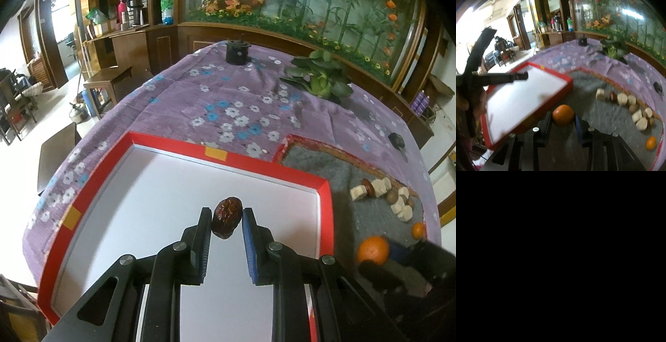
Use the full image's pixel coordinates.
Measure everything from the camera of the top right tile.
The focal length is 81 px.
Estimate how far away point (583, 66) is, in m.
0.282
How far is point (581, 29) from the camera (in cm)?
106.1
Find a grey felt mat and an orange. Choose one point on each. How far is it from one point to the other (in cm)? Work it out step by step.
Grey felt mat: pixel (607, 118), depth ~ 14.8 cm
Orange: pixel (562, 115), depth ~ 10.4 cm
Offset across the image ~ 9.8 cm
Depth offset = 14.8 - 10.4 = 4.4 cm
Total distance = sqrt(offset across the image**2 + depth offset**2) = sqrt(9.8**2 + 4.4**2) = 10.7 cm
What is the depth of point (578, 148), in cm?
11.9
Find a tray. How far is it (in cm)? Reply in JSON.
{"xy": [555, 75], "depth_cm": 23.8}
